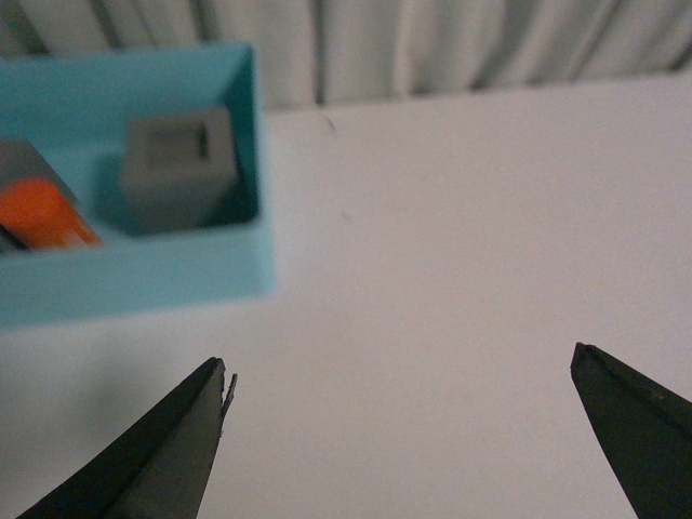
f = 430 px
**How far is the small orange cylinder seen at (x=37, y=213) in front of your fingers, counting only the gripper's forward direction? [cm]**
23.1cm.

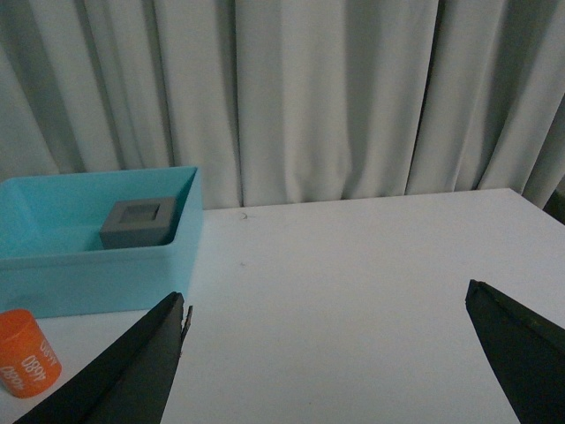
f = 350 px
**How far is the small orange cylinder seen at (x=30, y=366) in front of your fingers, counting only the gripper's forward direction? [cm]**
14.7cm.

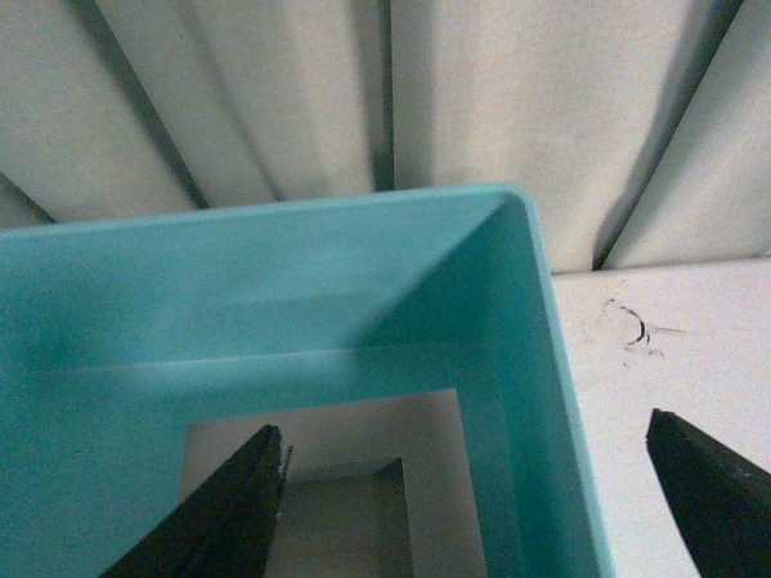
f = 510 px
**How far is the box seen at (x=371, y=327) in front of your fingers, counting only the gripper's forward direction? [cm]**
15.0cm.

